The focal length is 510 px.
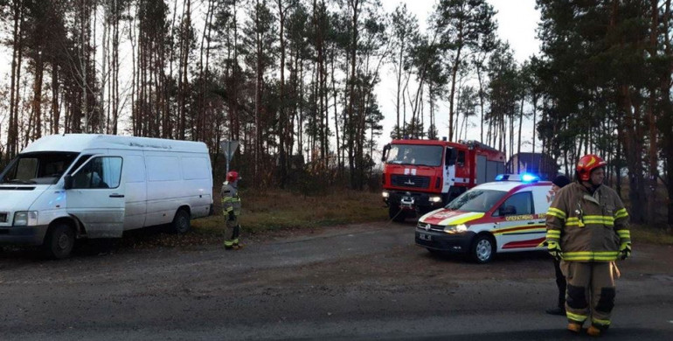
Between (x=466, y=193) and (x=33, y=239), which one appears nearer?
(x=33, y=239)

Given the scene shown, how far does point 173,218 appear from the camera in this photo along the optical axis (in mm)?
12797

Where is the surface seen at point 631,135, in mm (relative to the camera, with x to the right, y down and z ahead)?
(13457, -1575, 23219)

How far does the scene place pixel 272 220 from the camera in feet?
55.4

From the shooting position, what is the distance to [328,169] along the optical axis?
3800 centimetres

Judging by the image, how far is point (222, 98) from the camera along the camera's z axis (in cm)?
3919

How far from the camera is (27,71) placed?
28938 millimetres

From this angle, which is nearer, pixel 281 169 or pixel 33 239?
pixel 33 239

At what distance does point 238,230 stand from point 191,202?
6.86 feet

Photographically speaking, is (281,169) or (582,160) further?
(281,169)

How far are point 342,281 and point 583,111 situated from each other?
19677mm

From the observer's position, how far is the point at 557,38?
29609mm

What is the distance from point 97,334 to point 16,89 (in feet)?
89.0

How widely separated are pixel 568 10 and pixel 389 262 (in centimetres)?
1767

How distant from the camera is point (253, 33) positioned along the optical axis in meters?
33.8

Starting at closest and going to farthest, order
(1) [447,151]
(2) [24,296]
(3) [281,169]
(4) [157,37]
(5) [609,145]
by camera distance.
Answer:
1. (2) [24,296]
2. (1) [447,151]
3. (4) [157,37]
4. (3) [281,169]
5. (5) [609,145]

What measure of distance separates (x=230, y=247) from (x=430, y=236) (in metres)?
4.60

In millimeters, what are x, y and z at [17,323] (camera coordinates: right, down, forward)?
(-3543, 1691, 5645)

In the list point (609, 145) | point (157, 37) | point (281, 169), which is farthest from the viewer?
point (609, 145)

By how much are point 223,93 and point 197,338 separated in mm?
30659

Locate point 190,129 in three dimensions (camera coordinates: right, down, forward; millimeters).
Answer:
(-12045, -3344, 41875)

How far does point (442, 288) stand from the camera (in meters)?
7.88

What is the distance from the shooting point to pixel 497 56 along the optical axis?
53250 millimetres
